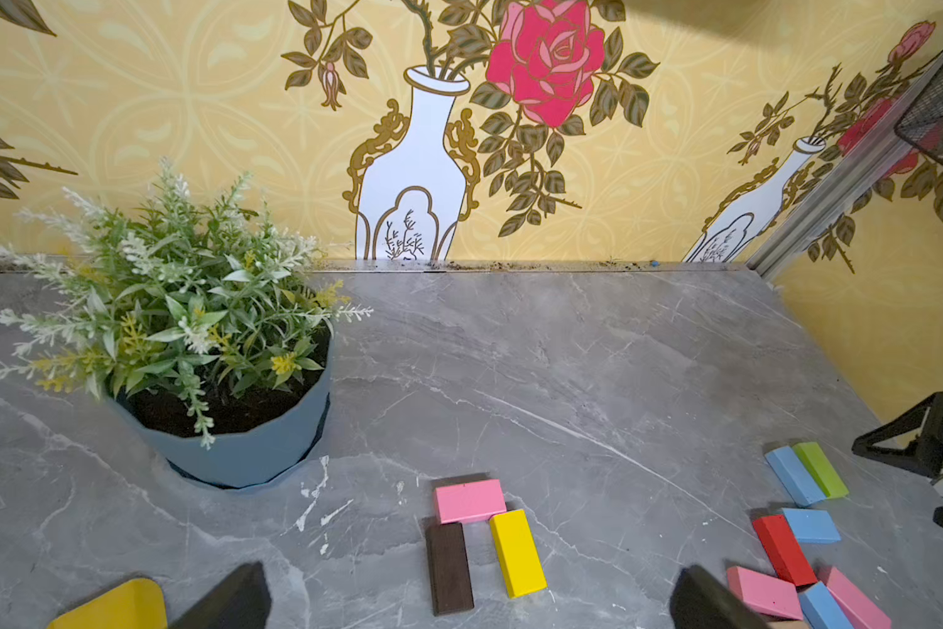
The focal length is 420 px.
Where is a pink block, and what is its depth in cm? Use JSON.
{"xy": [768, 595], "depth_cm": 38.1}
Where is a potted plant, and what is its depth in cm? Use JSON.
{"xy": [190, 331], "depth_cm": 18.8}
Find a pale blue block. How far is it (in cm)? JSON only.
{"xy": [822, 611], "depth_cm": 38.4}
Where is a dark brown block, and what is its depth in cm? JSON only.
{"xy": [445, 535], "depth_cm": 34.4}
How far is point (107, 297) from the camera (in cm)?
20.2
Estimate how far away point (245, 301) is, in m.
0.238
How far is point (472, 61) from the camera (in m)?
0.401
